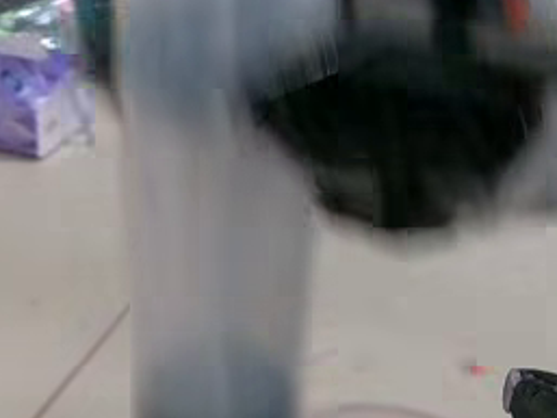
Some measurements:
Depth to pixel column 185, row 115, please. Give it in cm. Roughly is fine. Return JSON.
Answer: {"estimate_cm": 15}
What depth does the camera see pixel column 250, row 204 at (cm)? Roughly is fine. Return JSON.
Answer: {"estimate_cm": 16}
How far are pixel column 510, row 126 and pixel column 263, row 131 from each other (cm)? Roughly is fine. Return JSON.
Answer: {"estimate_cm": 5}
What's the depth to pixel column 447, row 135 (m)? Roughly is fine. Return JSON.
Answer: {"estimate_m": 0.17}
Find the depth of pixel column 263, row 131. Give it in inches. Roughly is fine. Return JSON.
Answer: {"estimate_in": 6}
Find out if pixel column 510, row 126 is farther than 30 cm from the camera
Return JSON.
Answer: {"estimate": false}
